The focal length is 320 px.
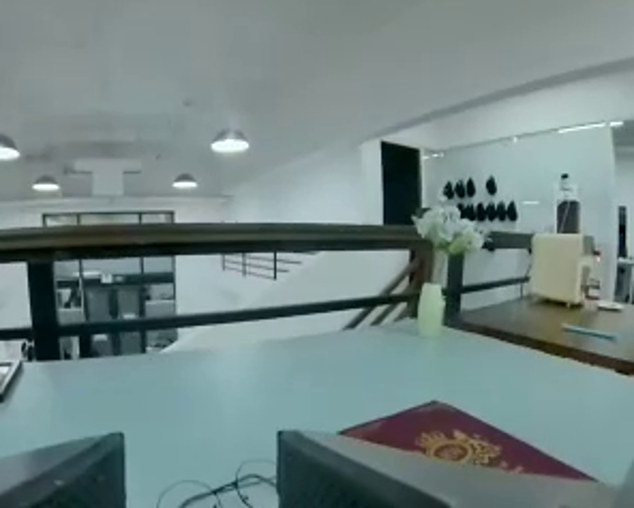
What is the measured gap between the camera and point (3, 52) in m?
2.049

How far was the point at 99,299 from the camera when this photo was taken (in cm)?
581.9

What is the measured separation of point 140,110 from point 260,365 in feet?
15.921

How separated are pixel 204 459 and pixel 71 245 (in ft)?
1.728

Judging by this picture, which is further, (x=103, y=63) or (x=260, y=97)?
(x=260, y=97)

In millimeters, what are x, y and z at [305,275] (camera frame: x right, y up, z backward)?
(-85, -161, -2503)

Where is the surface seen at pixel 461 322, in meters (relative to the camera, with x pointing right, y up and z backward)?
(0.473, -0.211, -1.071)

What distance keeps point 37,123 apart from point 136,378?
512.1cm

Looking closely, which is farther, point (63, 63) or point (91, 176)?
point (91, 176)

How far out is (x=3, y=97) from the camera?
2.575 meters

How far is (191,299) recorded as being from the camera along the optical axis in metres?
6.686

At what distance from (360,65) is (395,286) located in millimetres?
2405

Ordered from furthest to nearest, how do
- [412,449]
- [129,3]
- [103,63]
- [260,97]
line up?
1. [260,97]
2. [103,63]
3. [129,3]
4. [412,449]

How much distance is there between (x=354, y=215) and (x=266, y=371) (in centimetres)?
411.6

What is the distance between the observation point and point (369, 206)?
4351mm

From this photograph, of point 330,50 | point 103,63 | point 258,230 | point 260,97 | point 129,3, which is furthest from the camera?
point 260,97

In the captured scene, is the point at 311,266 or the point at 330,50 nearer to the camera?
the point at 311,266

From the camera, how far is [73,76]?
292.5 centimetres

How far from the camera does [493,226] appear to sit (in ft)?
14.642

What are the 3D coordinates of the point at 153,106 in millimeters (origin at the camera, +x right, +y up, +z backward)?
(-2225, 2232, -4065)

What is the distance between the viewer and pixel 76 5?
6.820ft

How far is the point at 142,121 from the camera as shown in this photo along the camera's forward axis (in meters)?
4.309

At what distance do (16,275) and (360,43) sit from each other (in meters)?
6.623
